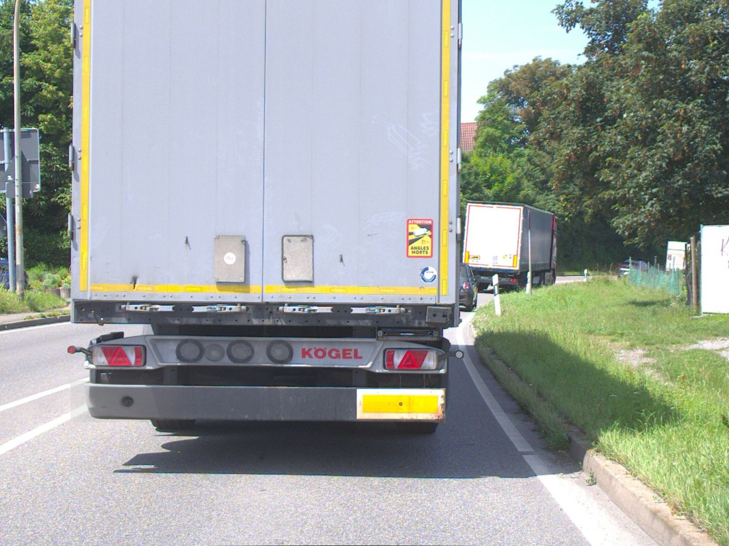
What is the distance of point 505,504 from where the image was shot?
941cm

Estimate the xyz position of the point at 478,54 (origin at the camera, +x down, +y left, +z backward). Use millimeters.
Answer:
(-1378, -722, -9893)

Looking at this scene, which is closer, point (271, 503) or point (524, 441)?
point (271, 503)

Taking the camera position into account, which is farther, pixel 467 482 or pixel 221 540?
pixel 467 482

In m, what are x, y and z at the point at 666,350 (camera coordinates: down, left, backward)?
(1.24, -4.86, -25.23)

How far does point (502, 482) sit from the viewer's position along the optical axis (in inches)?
406

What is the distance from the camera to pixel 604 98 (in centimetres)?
4240

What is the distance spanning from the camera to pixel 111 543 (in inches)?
315

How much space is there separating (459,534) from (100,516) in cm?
208

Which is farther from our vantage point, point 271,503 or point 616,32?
point 616,32

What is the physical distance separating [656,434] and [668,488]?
101 inches

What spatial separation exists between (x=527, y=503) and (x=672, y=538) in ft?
5.51

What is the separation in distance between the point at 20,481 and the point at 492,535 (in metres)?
3.37

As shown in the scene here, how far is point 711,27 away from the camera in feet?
111

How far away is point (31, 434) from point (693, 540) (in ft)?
21.7

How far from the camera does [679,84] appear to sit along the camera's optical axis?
34.8 meters

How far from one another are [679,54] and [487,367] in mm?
16168

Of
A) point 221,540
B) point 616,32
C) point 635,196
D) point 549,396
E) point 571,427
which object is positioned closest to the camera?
point 221,540

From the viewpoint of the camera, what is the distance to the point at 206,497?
954 cm

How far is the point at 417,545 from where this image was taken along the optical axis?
317 inches

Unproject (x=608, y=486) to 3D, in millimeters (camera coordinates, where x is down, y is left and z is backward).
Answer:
(1369, -1571, -10093)

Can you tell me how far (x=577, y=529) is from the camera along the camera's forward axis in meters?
8.60

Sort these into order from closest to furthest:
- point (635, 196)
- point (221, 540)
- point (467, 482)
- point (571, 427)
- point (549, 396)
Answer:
1. point (221, 540)
2. point (467, 482)
3. point (571, 427)
4. point (549, 396)
5. point (635, 196)
